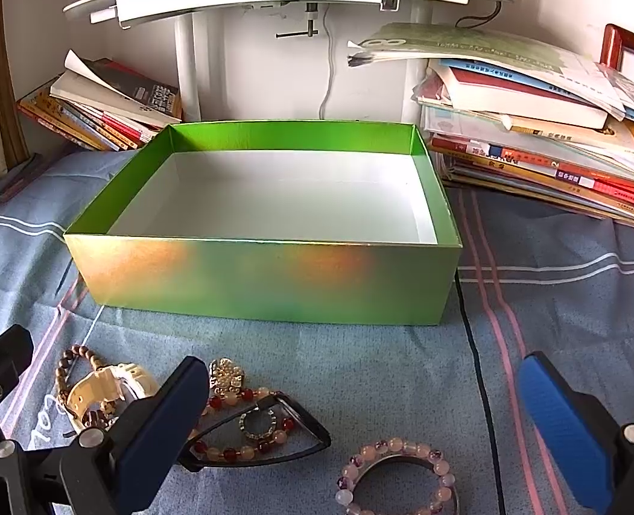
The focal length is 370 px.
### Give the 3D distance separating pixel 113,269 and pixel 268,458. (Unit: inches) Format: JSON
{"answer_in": 6.5}

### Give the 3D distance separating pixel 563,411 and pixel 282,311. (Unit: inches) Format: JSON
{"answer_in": 7.9}

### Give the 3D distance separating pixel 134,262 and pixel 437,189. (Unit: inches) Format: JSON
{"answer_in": 8.9}

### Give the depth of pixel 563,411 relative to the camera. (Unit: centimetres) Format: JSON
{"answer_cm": 7.2}

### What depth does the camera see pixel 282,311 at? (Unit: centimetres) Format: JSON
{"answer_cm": 25.3}

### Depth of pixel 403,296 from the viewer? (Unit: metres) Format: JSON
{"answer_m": 0.236}

